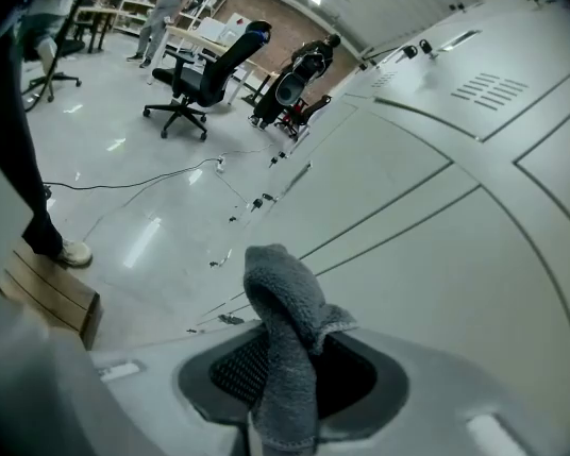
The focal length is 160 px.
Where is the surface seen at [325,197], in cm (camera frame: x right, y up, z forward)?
(5.4, 4.1, 20.6)

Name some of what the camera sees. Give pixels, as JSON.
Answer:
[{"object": "locker door", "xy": [467, 266]}]

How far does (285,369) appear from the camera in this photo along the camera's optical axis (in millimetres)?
66

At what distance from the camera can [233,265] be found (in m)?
0.458

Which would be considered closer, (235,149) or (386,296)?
(386,296)

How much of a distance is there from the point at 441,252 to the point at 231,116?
2.710 m

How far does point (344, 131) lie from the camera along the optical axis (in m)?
0.272

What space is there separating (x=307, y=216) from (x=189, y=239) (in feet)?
2.847

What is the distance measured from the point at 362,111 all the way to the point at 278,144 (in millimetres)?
2528

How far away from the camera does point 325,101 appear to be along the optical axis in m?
2.803

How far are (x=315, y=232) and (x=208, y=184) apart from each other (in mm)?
1214

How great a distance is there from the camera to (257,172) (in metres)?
1.651

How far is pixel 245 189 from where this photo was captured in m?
1.384

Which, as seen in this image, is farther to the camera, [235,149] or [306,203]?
[235,149]

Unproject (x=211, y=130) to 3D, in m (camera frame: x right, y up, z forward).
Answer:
(-0.816, 1.079, 1.556)

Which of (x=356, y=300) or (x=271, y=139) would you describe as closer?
(x=356, y=300)

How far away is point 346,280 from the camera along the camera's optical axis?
11.6 cm

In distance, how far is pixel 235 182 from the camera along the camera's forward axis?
1365 millimetres
